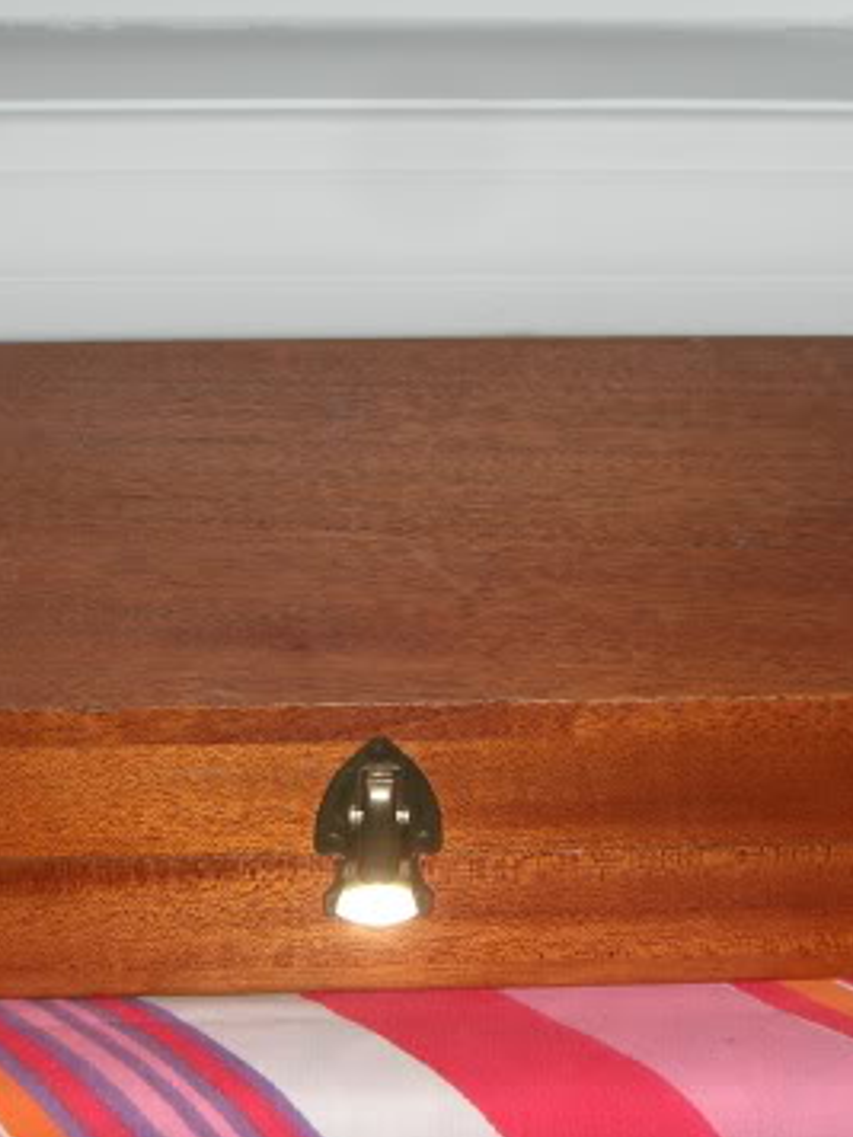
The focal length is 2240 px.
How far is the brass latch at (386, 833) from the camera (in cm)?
49.3
